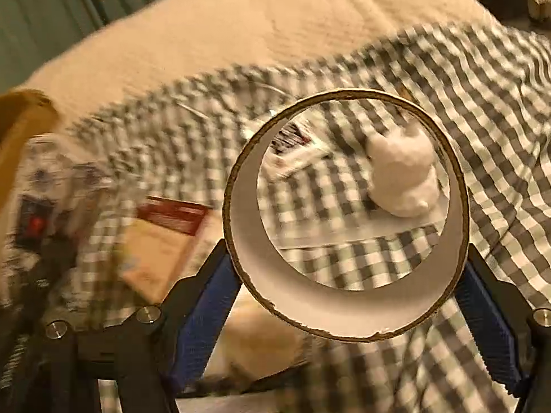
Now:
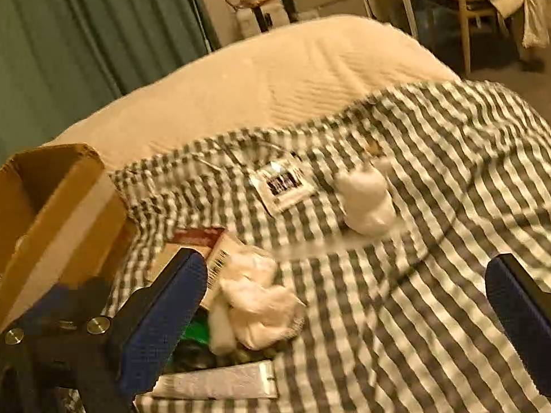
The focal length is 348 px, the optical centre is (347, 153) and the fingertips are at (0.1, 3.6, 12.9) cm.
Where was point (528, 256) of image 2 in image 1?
out of view
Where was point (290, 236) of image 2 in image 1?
[297, 211]
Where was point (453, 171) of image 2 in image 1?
[513, 141]
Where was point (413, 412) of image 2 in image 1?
out of view
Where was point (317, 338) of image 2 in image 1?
[341, 365]
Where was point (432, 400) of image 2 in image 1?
out of view
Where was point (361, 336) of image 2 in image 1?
[402, 366]
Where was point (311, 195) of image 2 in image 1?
[324, 157]
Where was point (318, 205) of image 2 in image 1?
[334, 171]
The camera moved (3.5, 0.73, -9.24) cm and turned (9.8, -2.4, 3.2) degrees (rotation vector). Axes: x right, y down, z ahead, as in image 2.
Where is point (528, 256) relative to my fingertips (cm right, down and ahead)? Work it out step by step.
Match in image 1: out of view, so can't triangulate
Depth by eye ~ 24.3 cm
Right of the camera ~ 14.5 cm
Down from the camera ~ 8.2 cm
From the fingertips = (right, down, depth) - fingertips = (14.5, 8.2, 24.3) - (0.1, 3.6, 12.9) = (14.4, 4.6, 11.4) cm
Between the fingers? no
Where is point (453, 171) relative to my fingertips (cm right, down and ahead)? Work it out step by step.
Match in image 1: (513, 141)
Lens distortion: too large to triangulate
Depth by eye ~ 33.5 cm
Right of the camera ~ 10.5 cm
Down from the camera ~ 1.8 cm
From the fingertips = (right, down, depth) - fingertips = (10.5, 1.8, 33.5) - (0.1, 3.6, 12.9) = (10.4, -1.8, 20.6) cm
Between the fingers? no
